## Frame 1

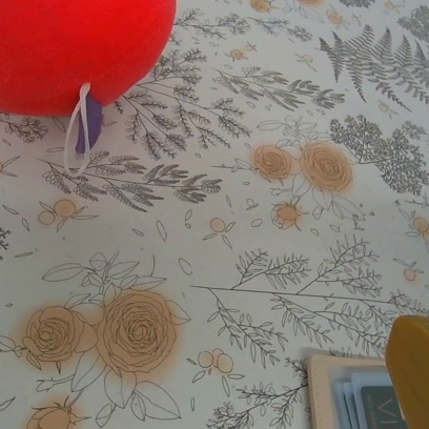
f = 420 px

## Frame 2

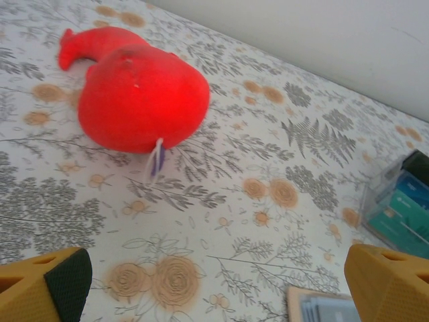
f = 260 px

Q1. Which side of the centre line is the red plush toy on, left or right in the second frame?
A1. Left

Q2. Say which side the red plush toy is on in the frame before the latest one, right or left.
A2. Left

